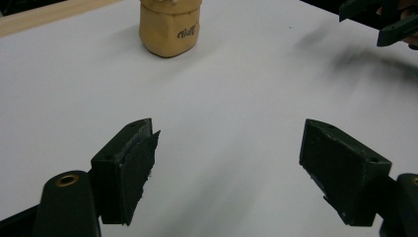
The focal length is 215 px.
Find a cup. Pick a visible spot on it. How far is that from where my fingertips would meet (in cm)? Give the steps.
Where the fingertips would meet: at (226, 132), depth: about 11.4 cm
Cup: at (169, 30), depth: about 26.3 cm
Forward = object depth - fingertip depth = 26.3 - 11.4 = 14.9 cm
Right of the fingertips: about -5.8 cm
Down from the fingertips: about -11.6 cm
Straight-line distance = sqrt(forward^2 + right^2 + down^2) = sqrt(14.9^2 + (-5.8)^2 + (-11.6)^2) = 19.8 cm
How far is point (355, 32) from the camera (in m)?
0.422
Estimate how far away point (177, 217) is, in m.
0.172
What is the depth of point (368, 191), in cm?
6.9
